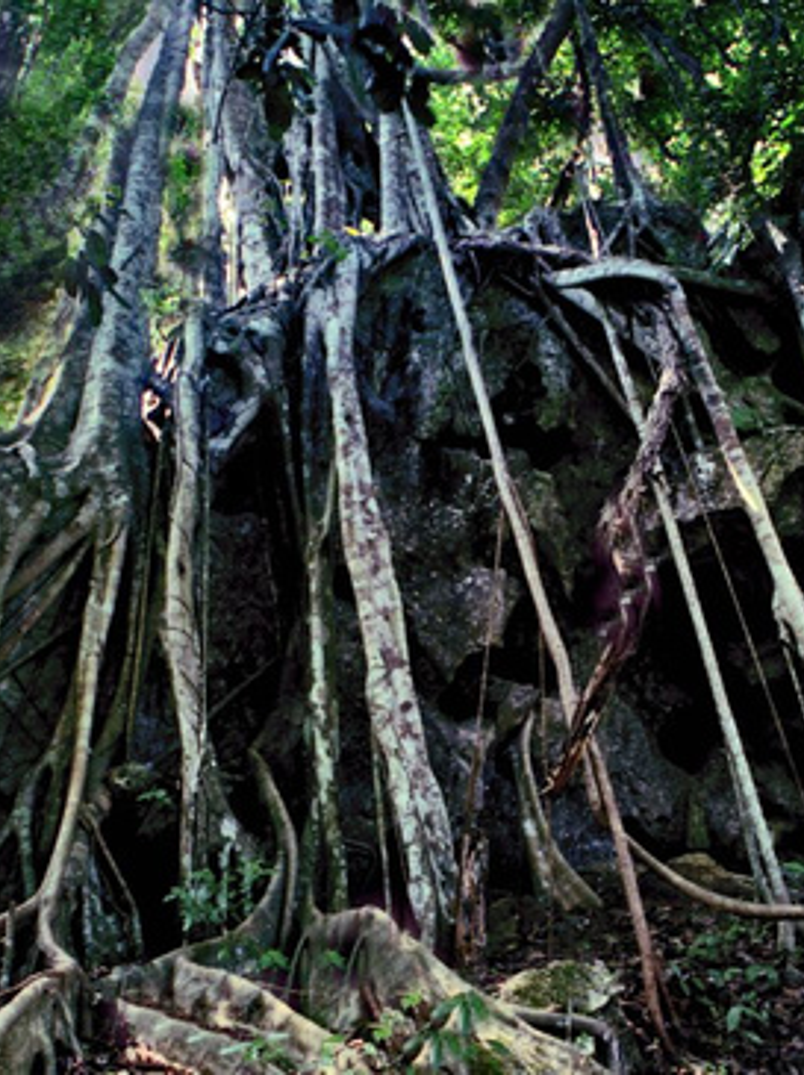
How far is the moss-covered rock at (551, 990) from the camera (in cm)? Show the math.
Edges: (497, 988), (621, 988)
Real span ~ 32.9 cm
Span in the image = 621 - 497 = 124 px
Focal length ~ 940 px
Depth = focal length * real span / span in the image = 940 * 32.9 / 124 = 249.4 cm
